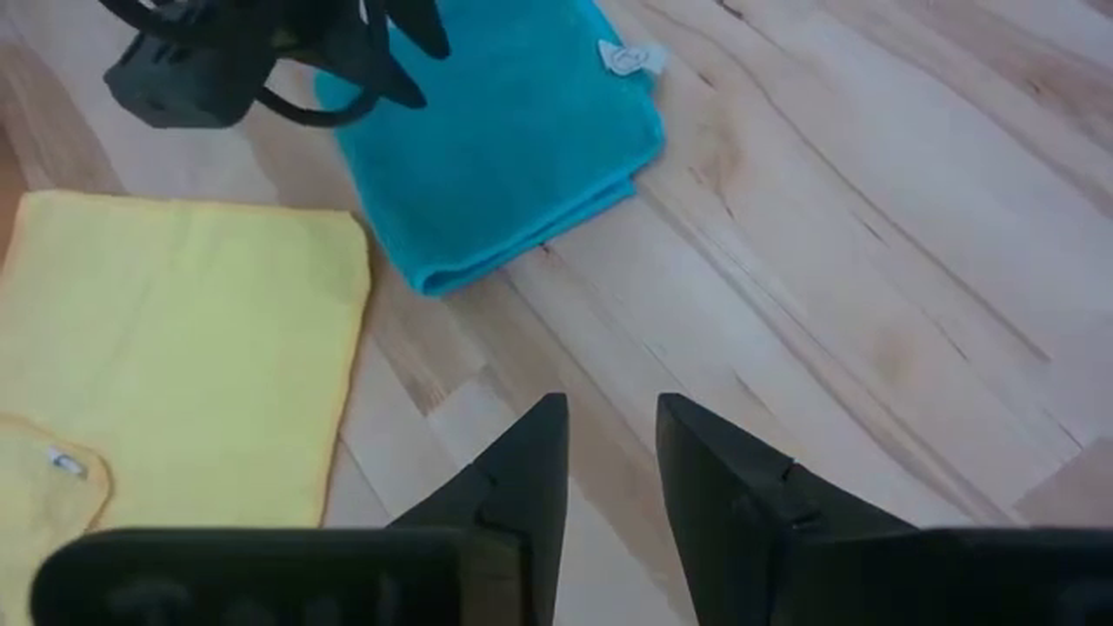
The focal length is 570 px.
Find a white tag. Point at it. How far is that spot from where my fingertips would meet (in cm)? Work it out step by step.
Where the fingertips would meet: pixel (613, 413), depth ≈ 10.9 cm
White tag: pixel (632, 59), depth ≈ 28.9 cm
Ahead = object depth - fingertip depth = 28.9 - 10.9 = 18.0 cm
Right of the fingertips ≈ 2.7 cm
Down from the fingertips ≈ -15.0 cm
Straight-line distance = √(ahead² + right² + down²) = √(18.0² + 2.7² + (-15.0)²) = 23.6 cm
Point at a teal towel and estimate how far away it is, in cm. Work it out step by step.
Location: (484, 171)
Edges: (360, 194), (601, 63)
Apparent size = √((601 - 360)² + (194 - 63)²) = 274 px
True size ≈ 14.4 cm
Distance from the camera = focal length × true size / apparent size = 570 × 14.4 / 274 = 30.0 cm
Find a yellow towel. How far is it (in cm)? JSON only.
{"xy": [183, 303], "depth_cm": 34.1}
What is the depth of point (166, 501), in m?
0.32
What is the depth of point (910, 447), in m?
0.23
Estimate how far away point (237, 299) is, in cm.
33.0
